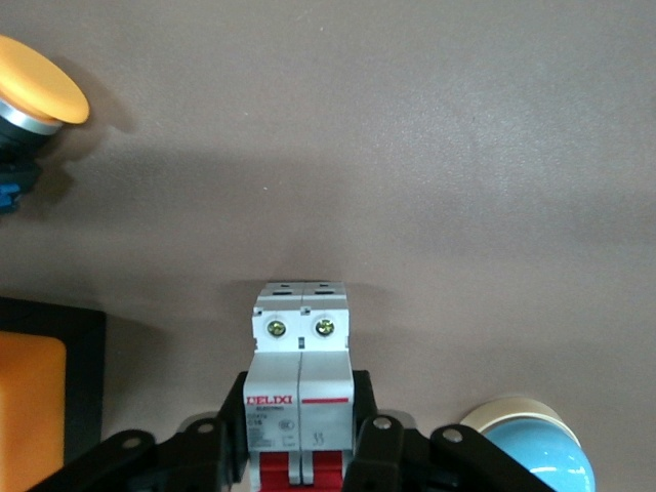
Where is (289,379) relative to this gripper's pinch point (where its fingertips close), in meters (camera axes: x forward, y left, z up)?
(-0.031, 0.003, 0.016)

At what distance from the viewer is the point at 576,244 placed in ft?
0.60

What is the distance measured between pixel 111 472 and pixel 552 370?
0.628 ft

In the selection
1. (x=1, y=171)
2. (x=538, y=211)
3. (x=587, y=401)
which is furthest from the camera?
(x=587, y=401)

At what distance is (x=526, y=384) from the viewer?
0.644 feet

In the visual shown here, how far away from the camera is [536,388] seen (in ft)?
0.65

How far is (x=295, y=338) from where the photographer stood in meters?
0.15

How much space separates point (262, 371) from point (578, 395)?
163mm

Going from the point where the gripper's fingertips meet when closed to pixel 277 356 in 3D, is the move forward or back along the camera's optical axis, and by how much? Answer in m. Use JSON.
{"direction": "back", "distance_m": 0.018}

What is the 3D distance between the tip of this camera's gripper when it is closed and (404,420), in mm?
65

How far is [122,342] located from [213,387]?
0.05m

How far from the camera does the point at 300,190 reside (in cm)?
17.5

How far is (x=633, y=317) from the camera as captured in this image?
7.47 inches

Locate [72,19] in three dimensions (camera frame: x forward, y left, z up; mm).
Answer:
(160, 105, 93)

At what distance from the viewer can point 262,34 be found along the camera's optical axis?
0.16m

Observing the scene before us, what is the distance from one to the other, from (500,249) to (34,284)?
0.710 ft

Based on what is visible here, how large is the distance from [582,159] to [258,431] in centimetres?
17.4

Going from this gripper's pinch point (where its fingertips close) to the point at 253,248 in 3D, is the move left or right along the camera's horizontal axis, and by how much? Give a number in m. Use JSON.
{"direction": "left", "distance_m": 0.024}

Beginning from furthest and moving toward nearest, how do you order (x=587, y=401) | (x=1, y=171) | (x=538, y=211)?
(x=587, y=401) > (x=538, y=211) > (x=1, y=171)

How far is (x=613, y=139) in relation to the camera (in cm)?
17.2

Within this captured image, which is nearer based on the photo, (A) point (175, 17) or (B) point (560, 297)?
(A) point (175, 17)

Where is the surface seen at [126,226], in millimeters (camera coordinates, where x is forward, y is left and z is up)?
(177, 92, 10)

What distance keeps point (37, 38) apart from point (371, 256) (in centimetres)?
16.6

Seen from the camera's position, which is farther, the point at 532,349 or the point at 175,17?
the point at 532,349

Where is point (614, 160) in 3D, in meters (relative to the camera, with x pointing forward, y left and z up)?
(0.174, -0.126, 0.039)

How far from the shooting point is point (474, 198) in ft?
0.58
